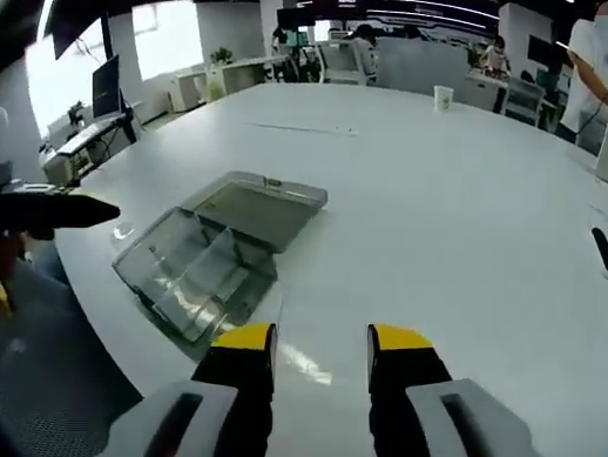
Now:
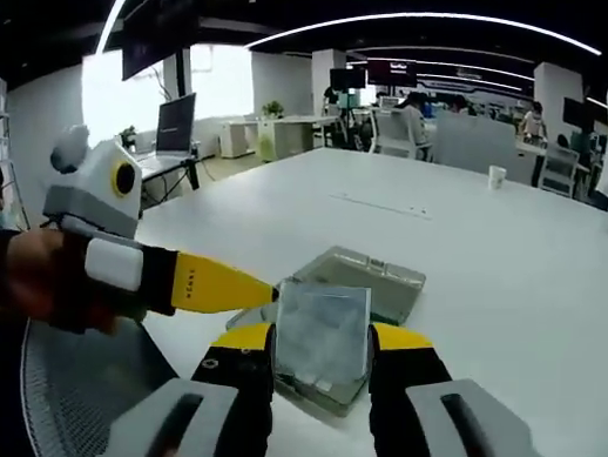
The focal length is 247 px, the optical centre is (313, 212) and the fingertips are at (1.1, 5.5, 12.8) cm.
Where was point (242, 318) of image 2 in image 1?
[130, 254]
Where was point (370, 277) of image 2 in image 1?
[266, 199]
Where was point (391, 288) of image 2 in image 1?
[286, 207]
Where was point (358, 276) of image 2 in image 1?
[253, 198]
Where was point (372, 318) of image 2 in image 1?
[246, 241]
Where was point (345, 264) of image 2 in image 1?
[244, 189]
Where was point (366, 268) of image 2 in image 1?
[264, 189]
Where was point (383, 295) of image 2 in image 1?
[274, 215]
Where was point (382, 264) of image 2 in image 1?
[279, 184]
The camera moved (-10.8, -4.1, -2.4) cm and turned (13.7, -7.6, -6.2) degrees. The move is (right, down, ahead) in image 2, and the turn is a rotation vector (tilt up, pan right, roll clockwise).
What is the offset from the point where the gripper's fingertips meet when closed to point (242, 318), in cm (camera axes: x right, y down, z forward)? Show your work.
Match in image 1: (130, 254)
Lens distortion: too large to triangulate
Depth by eye ~ 26.6 cm
Right of the camera ~ -8.5 cm
Down from the camera ~ 12.7 cm
Offset = (right, down, depth) - fingertips = (-8.5, 12.7, 26.6) - (1.1, 5.5, 12.8) = (-9.6, 7.2, 13.8) cm
Between the fingers? no
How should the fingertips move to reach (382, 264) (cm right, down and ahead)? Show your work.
Match in image 1: (279, 184)
Lens distortion: small
Corrected for the turn = (279, 184) rotated by (-13.7, 7.6, 6.2) degrees = (312, 242)
Parallax in x = 312 - 382 = -70 px
Pixels from centre = 312 - 313 = -1 px
Depth = (focal length * move right - pixels from centre * move ahead) / parallax = (247 * (-10.8) - (-1) * (-2.4)) / (-70) = (-2667.6 - 2.4) / (-70) = -2670 / (-70) = 38.1 cm
Right of the camera ~ 11.0 cm
Down from the camera ~ 8.5 cm
Offset = (right, down, depth) - fingertips = (11.0, 8.5, 38.1) - (1.1, 5.5, 12.8) = (9.9, 3.0, 25.3) cm
Between the fingers? no
